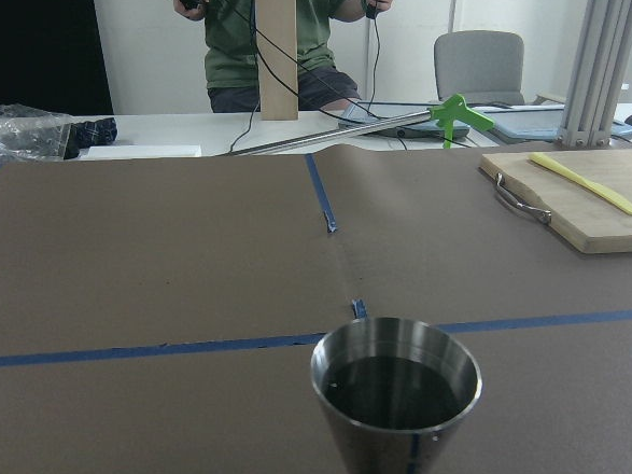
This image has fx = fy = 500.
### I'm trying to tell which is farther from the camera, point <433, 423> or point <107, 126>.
Point <107, 126>

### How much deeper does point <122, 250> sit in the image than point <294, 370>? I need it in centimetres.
13.8 centimeters

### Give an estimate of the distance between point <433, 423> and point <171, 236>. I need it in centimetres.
36.7 centimeters

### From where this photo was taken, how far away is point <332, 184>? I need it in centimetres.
58.9 centimeters

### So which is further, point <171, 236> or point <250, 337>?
Point <171, 236>

